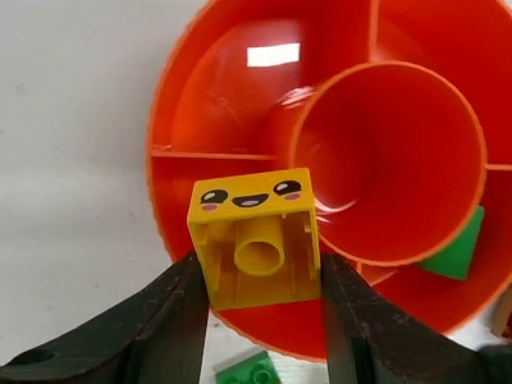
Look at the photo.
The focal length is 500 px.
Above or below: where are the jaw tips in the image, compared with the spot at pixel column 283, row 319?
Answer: above
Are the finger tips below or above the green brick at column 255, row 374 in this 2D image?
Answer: above
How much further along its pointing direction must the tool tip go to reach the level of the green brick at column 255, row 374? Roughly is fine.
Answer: ~18 millimeters
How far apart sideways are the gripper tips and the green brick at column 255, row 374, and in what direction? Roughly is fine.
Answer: 9 millimeters left
